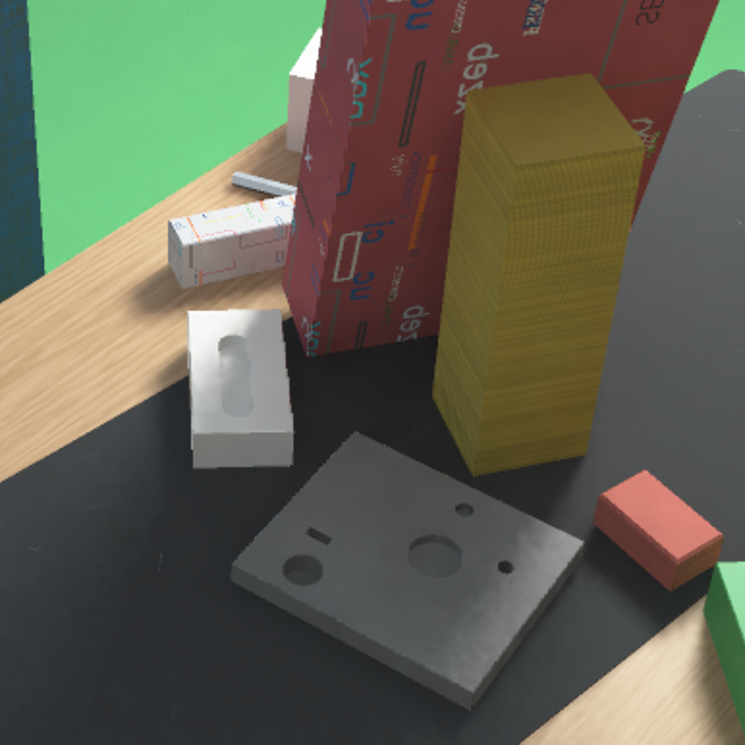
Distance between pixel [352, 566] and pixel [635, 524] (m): 0.117
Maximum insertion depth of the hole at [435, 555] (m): 0.005
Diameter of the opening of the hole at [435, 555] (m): 0.023
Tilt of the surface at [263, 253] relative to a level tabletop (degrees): 90
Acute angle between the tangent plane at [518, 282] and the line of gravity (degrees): 0
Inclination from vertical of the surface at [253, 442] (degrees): 1
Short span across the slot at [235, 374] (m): 0.013
